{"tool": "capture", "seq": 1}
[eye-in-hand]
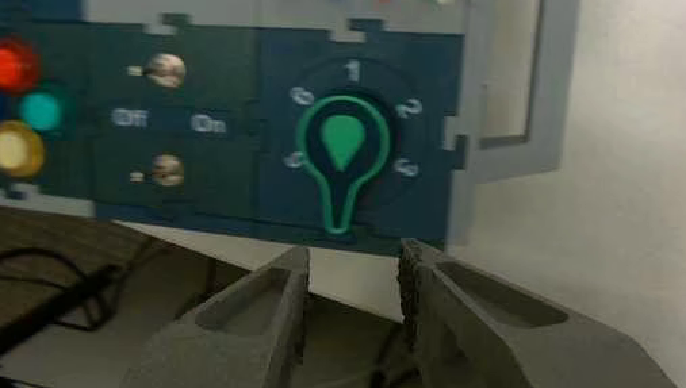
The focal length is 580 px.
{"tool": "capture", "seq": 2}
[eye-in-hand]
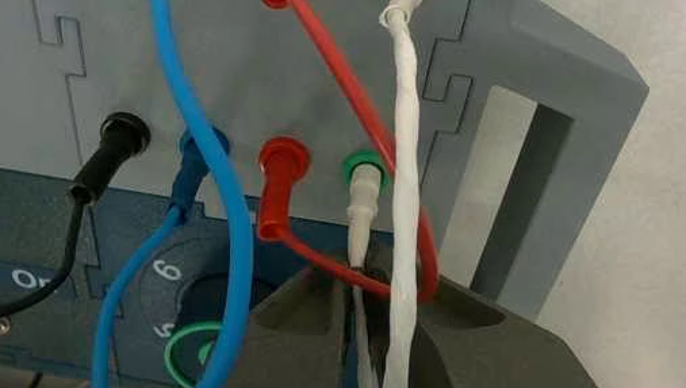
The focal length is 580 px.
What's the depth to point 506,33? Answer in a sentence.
Its depth is about 13.2 centimetres.
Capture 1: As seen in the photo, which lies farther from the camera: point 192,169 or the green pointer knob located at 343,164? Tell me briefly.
Farther: point 192,169
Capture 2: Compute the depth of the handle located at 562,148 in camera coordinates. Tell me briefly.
Maybe 15.0 centimetres.
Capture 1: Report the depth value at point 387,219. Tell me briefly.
Around 28.4 centimetres.
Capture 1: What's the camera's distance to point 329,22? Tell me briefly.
About 26.8 centimetres.
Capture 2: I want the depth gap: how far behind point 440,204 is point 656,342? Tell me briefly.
Looks like 15.2 centimetres.
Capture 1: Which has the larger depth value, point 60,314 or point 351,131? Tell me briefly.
Point 60,314, I'd say.
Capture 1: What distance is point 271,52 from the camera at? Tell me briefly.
Estimated at 27.8 centimetres.
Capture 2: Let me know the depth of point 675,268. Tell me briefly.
28.5 centimetres, roughly.
